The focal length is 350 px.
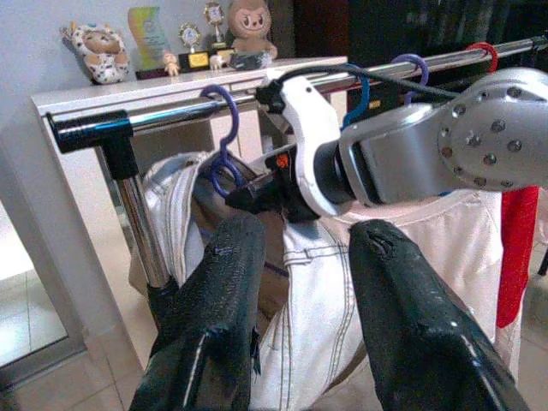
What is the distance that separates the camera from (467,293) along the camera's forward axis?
45.3cm

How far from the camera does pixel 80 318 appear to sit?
3.493 feet

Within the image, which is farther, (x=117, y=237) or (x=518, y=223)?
(x=117, y=237)

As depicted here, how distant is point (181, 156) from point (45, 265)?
85.8cm

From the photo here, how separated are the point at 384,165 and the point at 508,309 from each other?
45.2cm

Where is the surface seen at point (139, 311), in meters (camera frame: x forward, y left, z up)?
(0.825, 0.330, -0.253)

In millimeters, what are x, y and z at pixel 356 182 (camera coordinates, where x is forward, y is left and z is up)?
(222, -50, 14)

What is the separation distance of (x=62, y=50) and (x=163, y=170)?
74.4 cm

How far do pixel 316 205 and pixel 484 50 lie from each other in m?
0.434

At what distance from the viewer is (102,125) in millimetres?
247

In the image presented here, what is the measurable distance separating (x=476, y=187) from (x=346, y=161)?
7.5 cm

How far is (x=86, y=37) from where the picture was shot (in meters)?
0.838

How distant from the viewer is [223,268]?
0.235ft

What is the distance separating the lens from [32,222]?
0.920 meters

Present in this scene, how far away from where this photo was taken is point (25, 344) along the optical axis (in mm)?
1100

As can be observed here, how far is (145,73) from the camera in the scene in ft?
2.965

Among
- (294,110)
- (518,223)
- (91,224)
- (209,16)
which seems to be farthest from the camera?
(209,16)

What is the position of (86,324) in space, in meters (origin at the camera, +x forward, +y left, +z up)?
(1.076, 0.600, -0.374)

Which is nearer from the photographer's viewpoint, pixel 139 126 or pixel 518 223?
pixel 139 126

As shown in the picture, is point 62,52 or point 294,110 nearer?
point 294,110

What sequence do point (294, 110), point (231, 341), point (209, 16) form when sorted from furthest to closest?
point (209, 16)
point (294, 110)
point (231, 341)

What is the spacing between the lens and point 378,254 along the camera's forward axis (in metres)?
0.078

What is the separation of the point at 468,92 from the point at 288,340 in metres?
0.192
